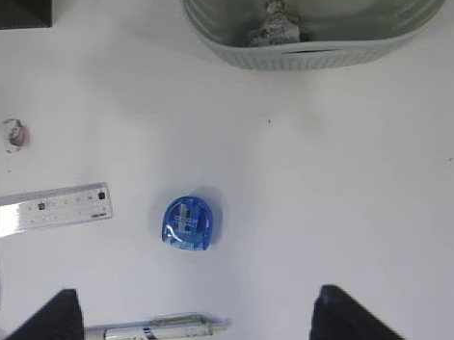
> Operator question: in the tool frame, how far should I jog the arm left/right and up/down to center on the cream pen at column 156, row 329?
You'd move 0.026 meters left and 0.167 meters down.
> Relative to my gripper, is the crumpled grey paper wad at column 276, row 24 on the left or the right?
I'm going with right.
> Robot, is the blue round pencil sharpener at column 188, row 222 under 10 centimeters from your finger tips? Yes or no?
No.
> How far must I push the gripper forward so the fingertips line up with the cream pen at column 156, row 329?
Still 0.191 meters.
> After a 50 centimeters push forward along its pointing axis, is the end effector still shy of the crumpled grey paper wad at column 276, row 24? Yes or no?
No.
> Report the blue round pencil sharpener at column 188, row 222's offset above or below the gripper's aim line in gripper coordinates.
Move the gripper 0.086 meters down.
